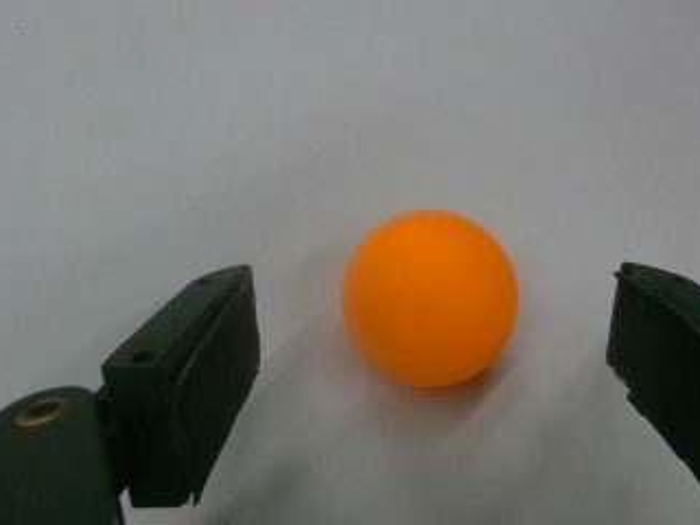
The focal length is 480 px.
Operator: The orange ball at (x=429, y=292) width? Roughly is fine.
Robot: 4 centimeters
